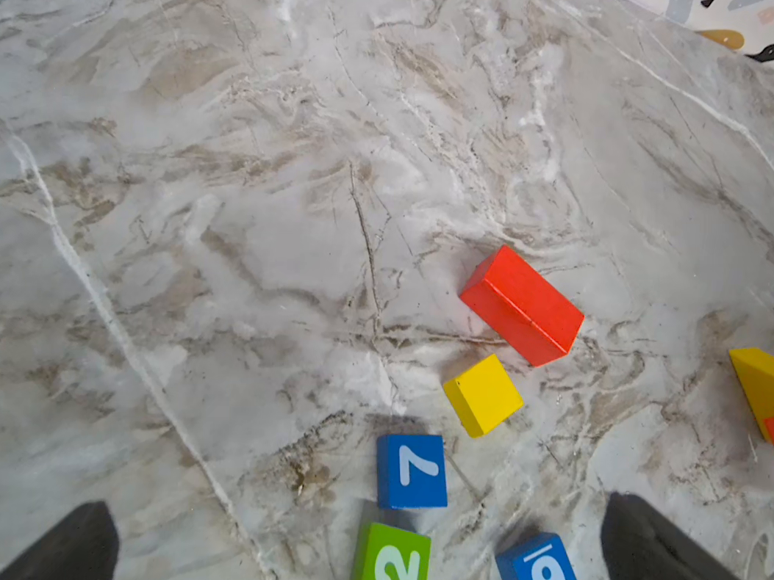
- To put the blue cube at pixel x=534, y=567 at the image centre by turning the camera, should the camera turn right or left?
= right
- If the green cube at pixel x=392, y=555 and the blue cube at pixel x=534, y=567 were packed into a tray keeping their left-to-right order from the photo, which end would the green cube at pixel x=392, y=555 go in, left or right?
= left
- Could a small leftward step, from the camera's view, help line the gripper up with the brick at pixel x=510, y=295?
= no
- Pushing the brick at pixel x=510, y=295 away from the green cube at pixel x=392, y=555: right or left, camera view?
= right
